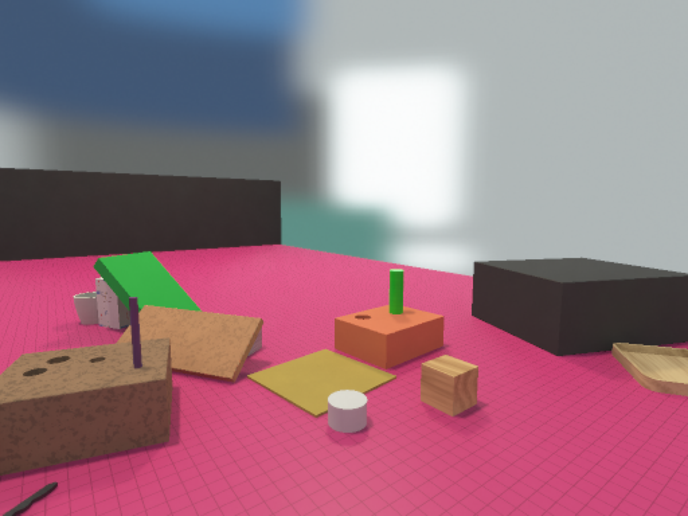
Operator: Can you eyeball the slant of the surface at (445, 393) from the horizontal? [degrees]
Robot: 90
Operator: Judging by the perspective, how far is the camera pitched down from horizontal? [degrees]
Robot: 7
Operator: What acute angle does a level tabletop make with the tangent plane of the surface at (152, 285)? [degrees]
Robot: 42
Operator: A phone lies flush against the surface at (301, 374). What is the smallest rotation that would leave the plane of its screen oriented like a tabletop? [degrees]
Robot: 0
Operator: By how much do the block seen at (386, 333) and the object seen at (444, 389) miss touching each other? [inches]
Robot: 3
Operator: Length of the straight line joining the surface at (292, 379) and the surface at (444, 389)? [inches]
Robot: 6
